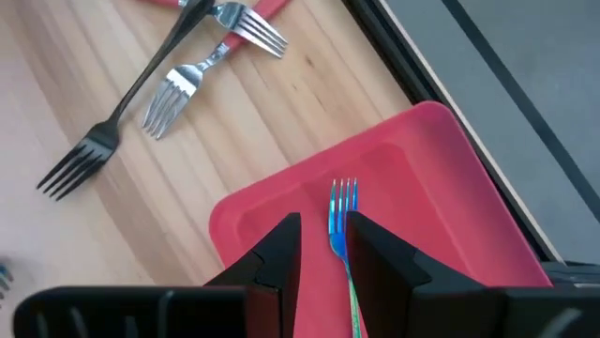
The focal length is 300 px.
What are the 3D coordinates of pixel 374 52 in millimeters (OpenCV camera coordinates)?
(74, -115, 294)

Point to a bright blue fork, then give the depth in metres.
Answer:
(344, 201), 0.261 metres

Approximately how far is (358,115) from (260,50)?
0.355ft

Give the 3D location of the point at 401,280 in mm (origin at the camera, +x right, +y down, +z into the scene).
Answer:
(21, 22, 62)

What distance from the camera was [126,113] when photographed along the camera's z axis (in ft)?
0.824

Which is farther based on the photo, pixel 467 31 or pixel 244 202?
pixel 467 31

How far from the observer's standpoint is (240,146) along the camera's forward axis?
0.259m

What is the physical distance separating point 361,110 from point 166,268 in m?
0.212

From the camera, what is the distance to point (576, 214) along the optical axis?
49.23 inches

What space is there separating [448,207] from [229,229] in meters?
0.188

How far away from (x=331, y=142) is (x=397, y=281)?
213 mm

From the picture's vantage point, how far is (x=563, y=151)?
129.7 centimetres

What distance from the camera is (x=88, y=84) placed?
251mm

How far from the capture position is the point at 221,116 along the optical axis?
26.2cm

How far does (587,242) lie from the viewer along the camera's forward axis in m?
1.234

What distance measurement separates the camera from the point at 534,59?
4.462 ft

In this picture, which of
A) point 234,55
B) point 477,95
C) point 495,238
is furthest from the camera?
point 477,95

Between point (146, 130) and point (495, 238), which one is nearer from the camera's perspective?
point (495, 238)
